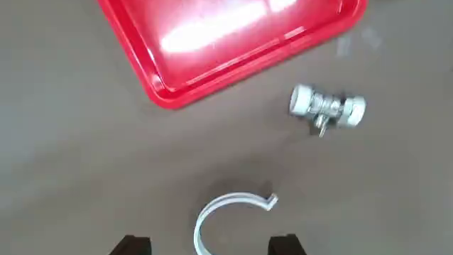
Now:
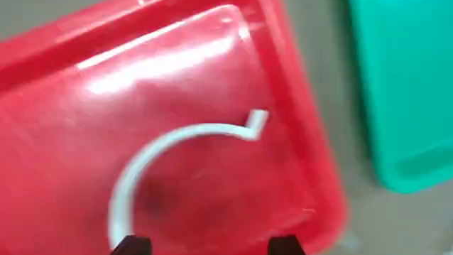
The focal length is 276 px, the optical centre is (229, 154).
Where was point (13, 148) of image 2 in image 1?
out of view
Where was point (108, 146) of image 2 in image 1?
out of view
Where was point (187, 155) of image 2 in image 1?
out of view
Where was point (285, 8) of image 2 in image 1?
out of view
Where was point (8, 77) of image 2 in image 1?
out of view
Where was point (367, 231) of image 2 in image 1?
[391, 31]
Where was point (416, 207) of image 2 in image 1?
[437, 12]
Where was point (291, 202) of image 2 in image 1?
[328, 0]
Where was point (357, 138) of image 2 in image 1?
out of view
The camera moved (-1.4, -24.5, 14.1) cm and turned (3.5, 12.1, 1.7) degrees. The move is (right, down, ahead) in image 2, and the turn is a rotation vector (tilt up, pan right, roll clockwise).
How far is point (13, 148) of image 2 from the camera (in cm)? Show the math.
In image 1: out of view, so can't triangulate
Depth by eye ~ 21.7 cm
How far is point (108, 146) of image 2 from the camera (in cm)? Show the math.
In image 1: out of view, so can't triangulate
Depth by eye ~ 23.1 cm
